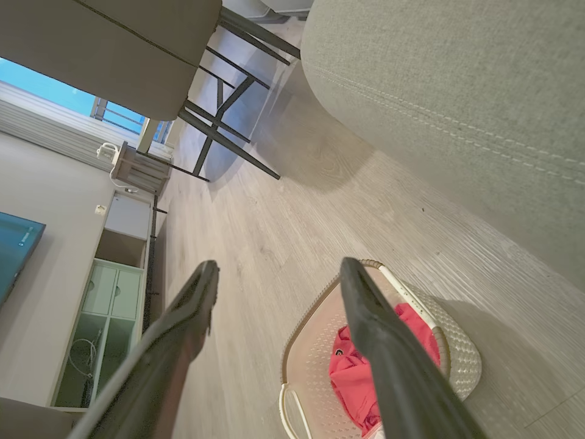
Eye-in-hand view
How much deeper does the spot at pixel (347,151) sit in the image than the spot at pixel (459,94) (cm)? 63.0 cm
How much deeper does the spot at pixel (94,80) sit in the image than the spot at pixel (562,87) (cm)? 60.5 cm
How much deeper does the spot at pixel (45,146) sit in the image than the spot at pixel (228,146) (cm)? 200.3 cm
Q: distance between the spot at pixel (45,146) and the spot at pixel (177,256) (cm)? 242.4 cm
how far is it the spot at pixel (228,146) to the spot at pixel (347,151)
Give it in cm. 43.5 cm
I'd like the distance from the camera to the spot at pixel (177,256). Give it in cm. 198.0 cm
Any idea how far the spot at pixel (562,87) is from the spot at pixel (94,80) (cm)? 94.7 cm
